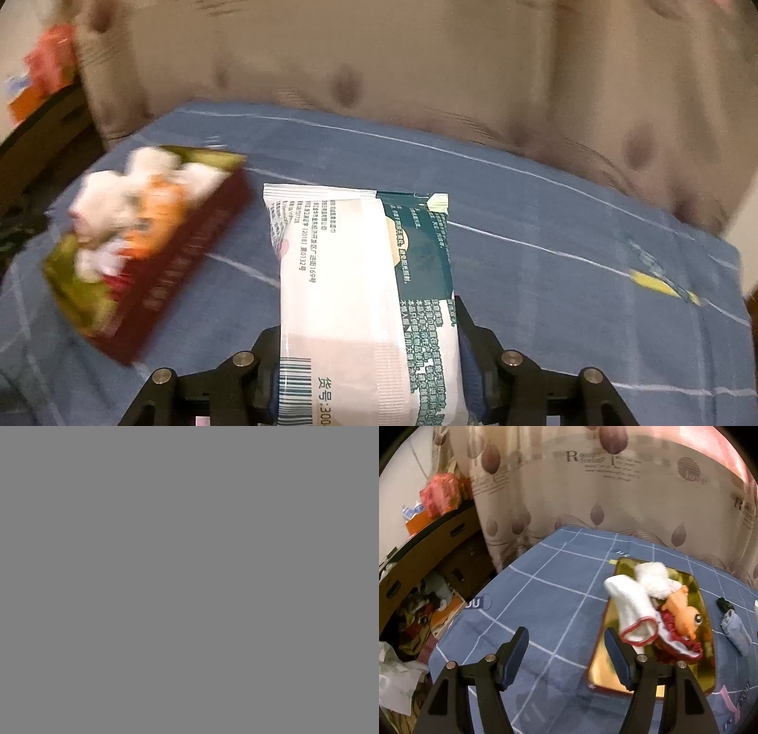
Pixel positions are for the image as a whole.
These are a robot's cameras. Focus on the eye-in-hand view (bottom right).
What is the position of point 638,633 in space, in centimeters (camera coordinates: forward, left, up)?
(14.8, -8.3, -5.1)

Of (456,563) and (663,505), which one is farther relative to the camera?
(456,563)

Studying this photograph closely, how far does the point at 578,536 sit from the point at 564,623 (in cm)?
31.2

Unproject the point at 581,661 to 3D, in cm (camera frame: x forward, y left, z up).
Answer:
(18.0, -2.0, -9.8)

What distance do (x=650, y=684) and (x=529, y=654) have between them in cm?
17.7

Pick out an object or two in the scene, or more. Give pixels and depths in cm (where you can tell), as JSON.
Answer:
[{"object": "orange plush toy", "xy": [684, 616], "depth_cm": 15.3}, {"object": "leaf-print curtain", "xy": [592, 485], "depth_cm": 36.3}, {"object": "folded light blue towel", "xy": [736, 632]}]

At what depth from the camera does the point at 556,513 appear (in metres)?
0.495

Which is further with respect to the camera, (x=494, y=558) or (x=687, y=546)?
(x=494, y=558)

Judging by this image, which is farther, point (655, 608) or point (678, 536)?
point (678, 536)

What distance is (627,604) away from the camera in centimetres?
15.6

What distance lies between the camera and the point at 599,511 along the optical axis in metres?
0.424

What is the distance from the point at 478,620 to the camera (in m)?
0.234

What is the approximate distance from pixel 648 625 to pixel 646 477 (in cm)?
40.1

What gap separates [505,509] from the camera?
509 millimetres

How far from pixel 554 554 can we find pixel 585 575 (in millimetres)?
114

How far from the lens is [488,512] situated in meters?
0.447

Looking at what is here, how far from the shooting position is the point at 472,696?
0.448 feet

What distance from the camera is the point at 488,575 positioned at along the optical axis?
80.0 centimetres
